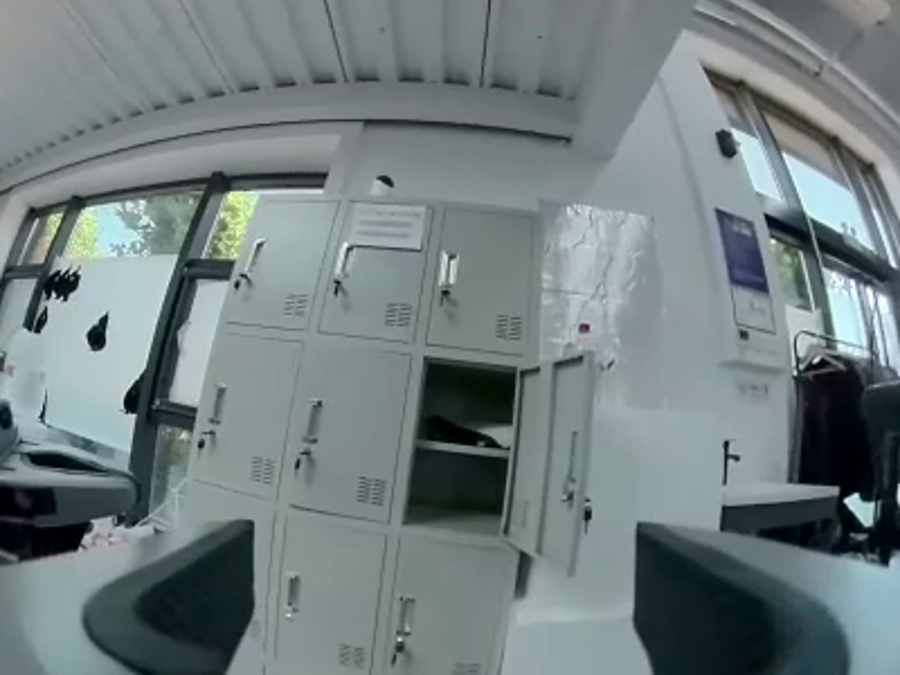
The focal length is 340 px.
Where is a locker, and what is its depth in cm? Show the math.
Position in the image: (480, 309)
Edges: (436, 275), (532, 286)
Size in pixels = √((532 - 436)² + (286 - 275)²) = 97 px
Real size ≈ 26.2 cm
Distance = focal length × real size / size in pixels = 340 × 26.2 / 97 = 91.8 cm
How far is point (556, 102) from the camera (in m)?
1.472
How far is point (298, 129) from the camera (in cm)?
158.4
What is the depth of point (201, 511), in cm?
76.4
